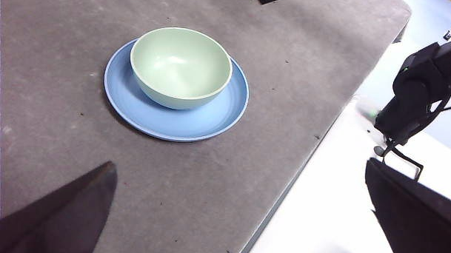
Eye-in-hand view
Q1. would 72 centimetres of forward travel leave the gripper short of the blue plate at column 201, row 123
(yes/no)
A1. no

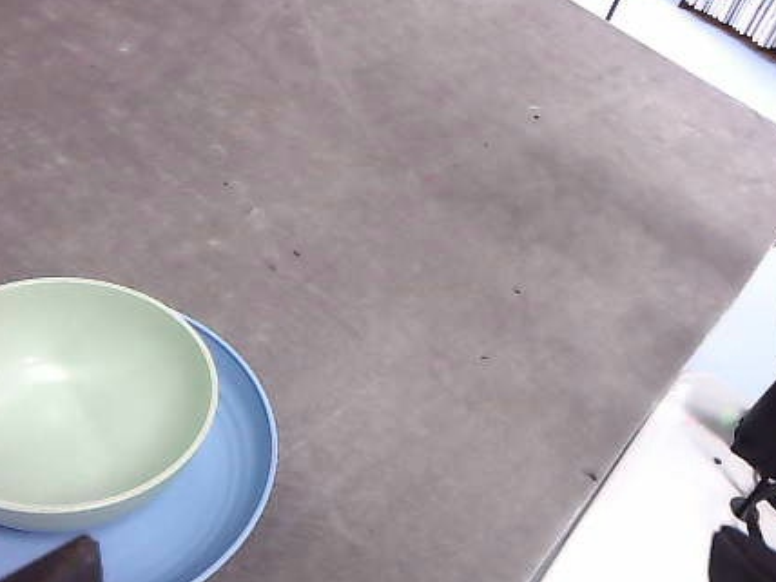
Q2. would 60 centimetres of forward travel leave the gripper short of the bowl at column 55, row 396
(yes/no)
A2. no

